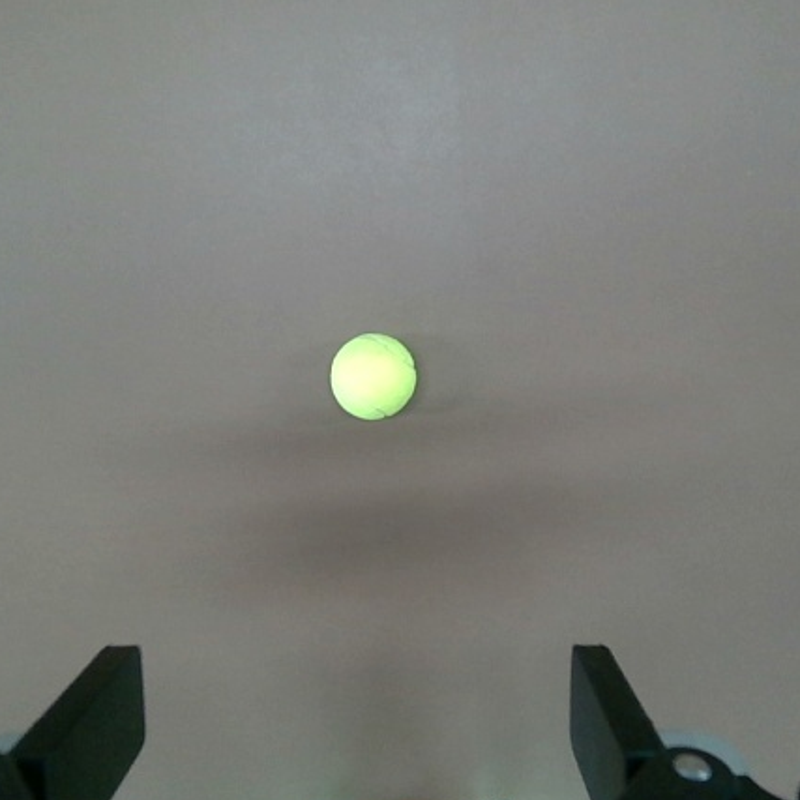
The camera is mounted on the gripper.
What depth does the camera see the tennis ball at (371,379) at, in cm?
54.0 centimeters
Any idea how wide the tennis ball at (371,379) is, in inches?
2.6 inches
